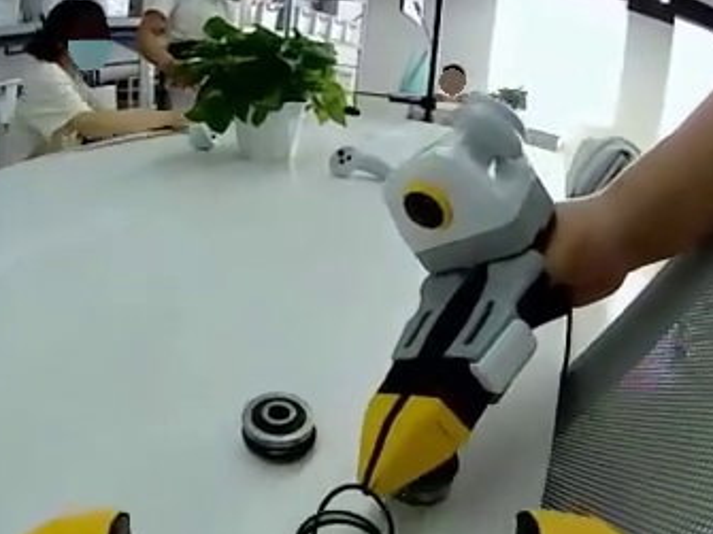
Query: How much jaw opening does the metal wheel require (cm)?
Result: 4.2
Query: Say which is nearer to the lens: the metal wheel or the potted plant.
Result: metal wheel
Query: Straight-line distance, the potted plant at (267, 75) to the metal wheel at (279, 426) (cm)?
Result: 72.2
